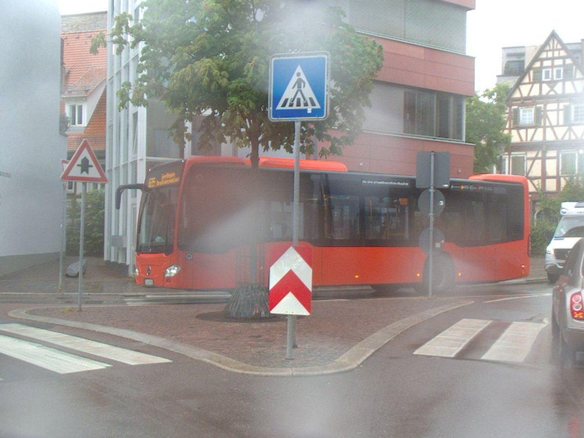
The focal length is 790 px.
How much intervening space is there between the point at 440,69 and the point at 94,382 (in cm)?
2145

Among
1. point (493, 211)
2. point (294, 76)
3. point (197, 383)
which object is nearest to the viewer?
point (197, 383)

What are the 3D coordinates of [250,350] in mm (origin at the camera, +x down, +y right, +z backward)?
(1433, -471, -9032)

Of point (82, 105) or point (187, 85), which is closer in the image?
point (187, 85)

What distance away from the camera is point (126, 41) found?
12583 millimetres

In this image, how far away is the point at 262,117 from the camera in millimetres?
12204

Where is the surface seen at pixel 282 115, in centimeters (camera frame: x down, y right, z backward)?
(-125, -12, -1008)

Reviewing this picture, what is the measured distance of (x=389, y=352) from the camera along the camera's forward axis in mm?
8969

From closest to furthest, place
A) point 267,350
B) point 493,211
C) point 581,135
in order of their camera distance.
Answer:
point 267,350
point 493,211
point 581,135

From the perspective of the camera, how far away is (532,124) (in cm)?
5015

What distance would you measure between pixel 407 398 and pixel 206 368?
2.69 meters

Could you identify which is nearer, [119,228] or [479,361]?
[479,361]

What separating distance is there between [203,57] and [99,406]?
24.4ft

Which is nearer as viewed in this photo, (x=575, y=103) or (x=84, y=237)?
(x=84, y=237)

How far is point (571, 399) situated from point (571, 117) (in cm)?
4470

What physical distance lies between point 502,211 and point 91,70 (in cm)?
2349

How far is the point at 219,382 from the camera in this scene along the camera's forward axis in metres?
7.97

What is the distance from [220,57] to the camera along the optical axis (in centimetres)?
1295

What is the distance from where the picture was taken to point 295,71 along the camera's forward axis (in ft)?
32.9

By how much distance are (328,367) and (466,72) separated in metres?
21.0

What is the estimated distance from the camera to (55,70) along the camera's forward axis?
2854 centimetres

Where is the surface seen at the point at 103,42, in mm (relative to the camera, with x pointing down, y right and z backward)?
(-2614, -2927, -12474)

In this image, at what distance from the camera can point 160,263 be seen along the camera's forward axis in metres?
16.9
